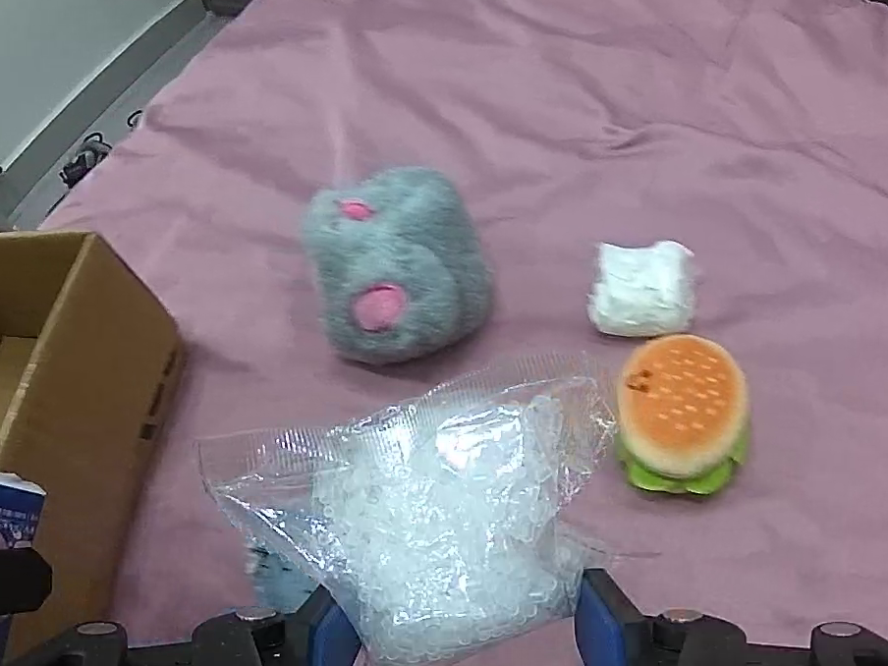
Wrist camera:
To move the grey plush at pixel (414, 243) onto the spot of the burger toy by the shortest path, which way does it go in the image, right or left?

right

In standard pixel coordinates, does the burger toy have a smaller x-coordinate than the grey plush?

no

